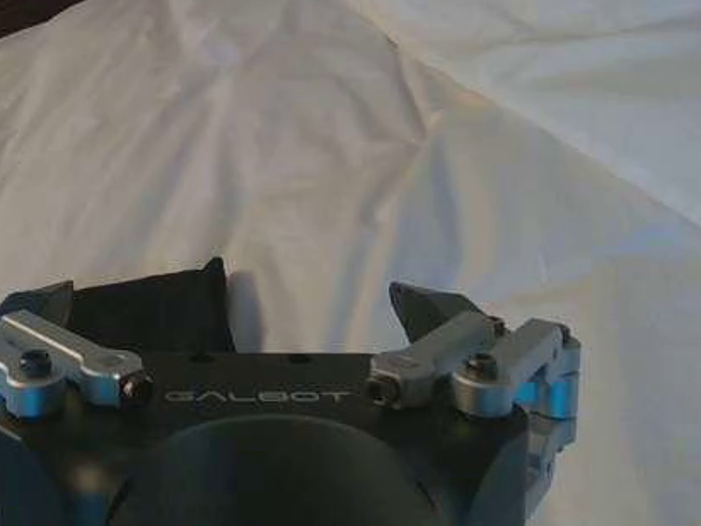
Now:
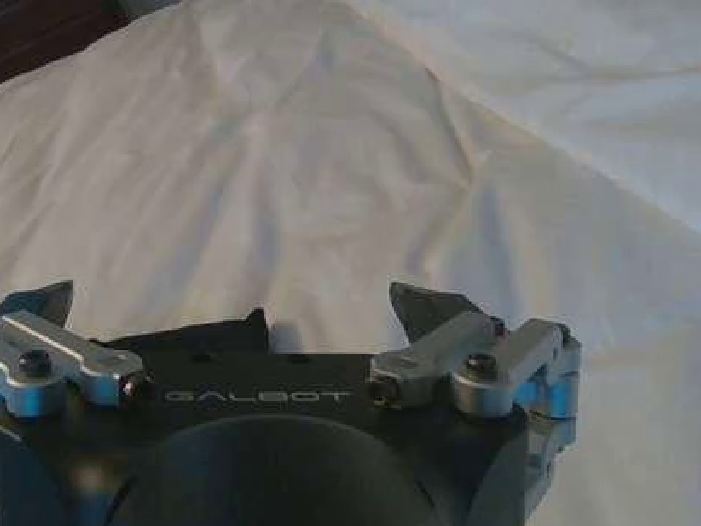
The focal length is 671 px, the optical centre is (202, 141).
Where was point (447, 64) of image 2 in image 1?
[407, 31]
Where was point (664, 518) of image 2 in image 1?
[582, 431]
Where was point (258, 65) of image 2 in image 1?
[224, 32]
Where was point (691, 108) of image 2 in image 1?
[628, 65]
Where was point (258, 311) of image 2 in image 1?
[216, 260]
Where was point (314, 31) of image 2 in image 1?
[280, 0]
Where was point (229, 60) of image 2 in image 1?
[195, 27]
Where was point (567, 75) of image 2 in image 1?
[517, 38]
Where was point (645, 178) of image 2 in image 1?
[584, 132]
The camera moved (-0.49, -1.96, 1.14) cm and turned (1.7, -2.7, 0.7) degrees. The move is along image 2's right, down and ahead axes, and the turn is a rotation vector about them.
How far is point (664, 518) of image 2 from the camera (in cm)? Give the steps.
Same point in image 1: (582, 431)
Lens distortion: small
With the camera's turn undone = (582, 431) rotated by (-1.7, 2.7, -0.7) degrees = (634, 459)
Shift in y = 459 - 518 = -59 px
Pixels from centre = 459 - 141 = 318 px
Depth = (focal length · move down - pixels from centre · move ahead) / shift = (671 · (-1.96) - 318 · 1.14) / (-59) = (-1315.16 - 362.52) / (-59) = -1677.68 / (-59) = 28.4 cm
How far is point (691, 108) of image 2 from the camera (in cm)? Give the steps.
Same point in image 1: (628, 65)
Lens distortion: small
With the camera's turn undone = (628, 65) rotated by (-1.7, 2.7, -0.7) degrees = (671, 77)
Shift in y = 77 - 108 = -31 px
Pixels from centre = 77 - 141 = -64 px
Depth = (focal length · move down - pixels from centre · move ahead) / shift = (671 · (-1.96) - (-64) · 1.14) / (-31) = (-1315.16 - (-72.96)) / (-31) = -1242.2 / (-31) = 40.1 cm
